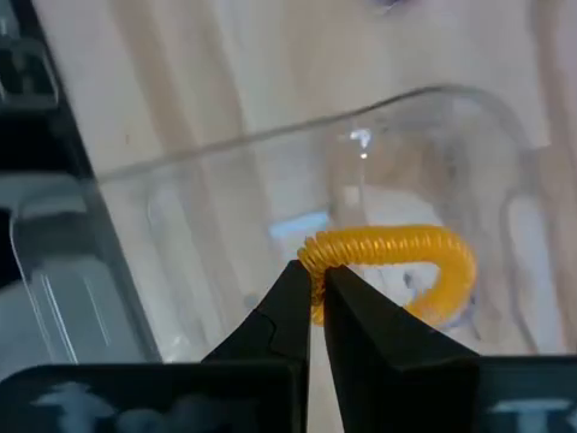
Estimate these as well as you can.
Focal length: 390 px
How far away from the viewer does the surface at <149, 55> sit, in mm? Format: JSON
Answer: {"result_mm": 279}
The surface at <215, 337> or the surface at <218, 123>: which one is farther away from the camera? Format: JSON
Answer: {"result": "surface at <215, 337>"}
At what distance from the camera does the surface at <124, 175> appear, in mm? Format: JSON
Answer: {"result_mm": 309}
